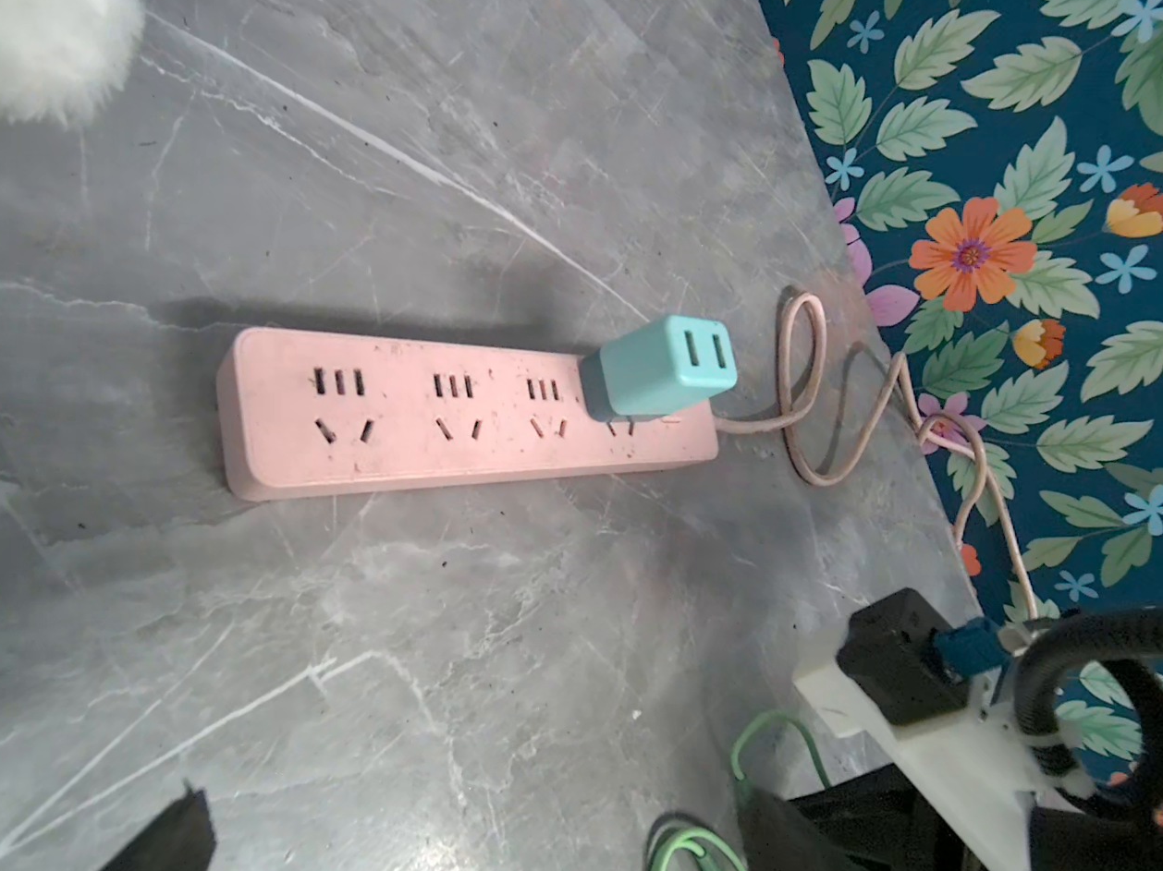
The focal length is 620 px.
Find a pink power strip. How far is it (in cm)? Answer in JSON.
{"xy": [349, 414], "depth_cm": 18.7}
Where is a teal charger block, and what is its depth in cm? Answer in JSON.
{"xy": [670, 364], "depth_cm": 21.9}
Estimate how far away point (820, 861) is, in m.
0.078
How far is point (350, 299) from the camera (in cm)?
23.0
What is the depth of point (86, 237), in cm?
18.0
